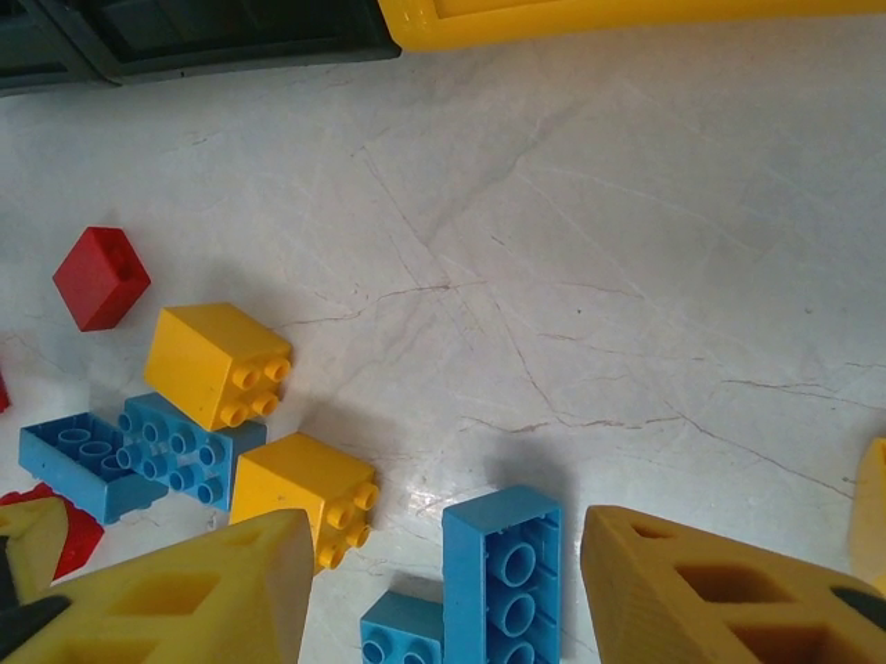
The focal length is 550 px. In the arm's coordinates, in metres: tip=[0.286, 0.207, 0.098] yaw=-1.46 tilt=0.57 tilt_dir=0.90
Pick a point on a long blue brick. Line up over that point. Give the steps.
Long blue brick: at (501, 567)
Spot straight below the gripper: (558, 426)
Error right in the picture: about -0.010 m
Error up in the picture: about -0.036 m
Picture right, in the arm's axes = (cos(yaw), sin(yaw)) = (cos(-1.46), sin(-1.46)) = (0.111, -0.994)
Picture up, in the arm's axes = (-sin(yaw), cos(yaw)) = (0.994, 0.111)
Move = error right * picture right + error up * picture up = -0.010 * (0.111, -0.994) + (-0.036) * (0.994, 0.111) = (-0.037, 0.006) m
Target = tip + move = (0.286, 0.207) + (-0.037, 0.006) = (0.249, 0.213) m
Length of the move = sqrt((-0.037)^2 + 0.006^2) = 0.037 m
Lined up to begin with (within 0.02 m)? 0.037 >= 0.02, so no
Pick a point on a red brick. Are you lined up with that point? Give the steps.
Red brick: at (101, 277)
Spot straight below the gripper: (558, 426)
Error right in the picture: about -0.195 m
Error up in the picture: about 0.052 m
Picture right, in the arm's axes = (cos(yaw), sin(yaw)) = (cos(-1.46), sin(-1.46)) = (0.111, -0.994)
Picture up, in the arm's axes = (-sin(yaw), cos(yaw)) = (0.994, 0.111)
Move = error right * picture right + error up * picture up = -0.195 * (0.111, -0.994) + 0.052 * (0.994, 0.111) = (0.030, 0.200) m
Target = tip + move = (0.286, 0.207) + (0.030, 0.200) = (0.316, 0.407) m
Length of the move = sqrt(0.030^2 + 0.200^2) = 0.202 m
Lined up (within 0.02 m)? 0.202 >= 0.02, so no
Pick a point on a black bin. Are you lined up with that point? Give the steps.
Black bin: at (209, 33)
Spot straight below the gripper: (558, 426)
Error right in the picture: about -0.099 m
Error up in the picture: about 0.125 m
Picture right, in the arm's axes = (cos(yaw), sin(yaw)) = (cos(-1.46), sin(-1.46)) = (0.111, -0.994)
Picture up, in the arm's axes = (-sin(yaw), cos(yaw)) = (0.994, 0.111)
Move = error right * picture right + error up * picture up = -0.099 * (0.111, -0.994) + 0.125 * (0.994, 0.111) = (0.113, 0.112) m
Target = tip + move = (0.286, 0.207) + (0.113, 0.112) = (0.399, 0.319) m
Length of the move = sqrt(0.113^2 + 0.112^2) = 0.159 m
Lined up (within 0.02 m)? 0.159 >= 0.02, so no
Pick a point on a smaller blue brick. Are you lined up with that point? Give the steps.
Smaller blue brick: at (403, 630)
Spot straight below the gripper: (558, 426)
Error right in the picture: about -0.049 m
Error up in the picture: about -0.072 m
Picture right, in the arm's axes = (cos(yaw), sin(yaw)) = (cos(-1.46), sin(-1.46)) = (0.111, -0.994)
Picture up, in the arm's axes = (-sin(yaw), cos(yaw)) = (0.994, 0.111)
Move = error right * picture right + error up * picture up = -0.049 * (0.111, -0.994) + (-0.072) * (0.994, 0.111) = (-0.077, 0.041) m
Target = tip + move = (0.286, 0.207) + (-0.077, 0.041) = (0.209, 0.248) m
Length of the move = sqrt((-0.077)^2 + 0.041^2) = 0.087 m
Lined up (within 0.02 m)? 0.087 >= 0.02, so no
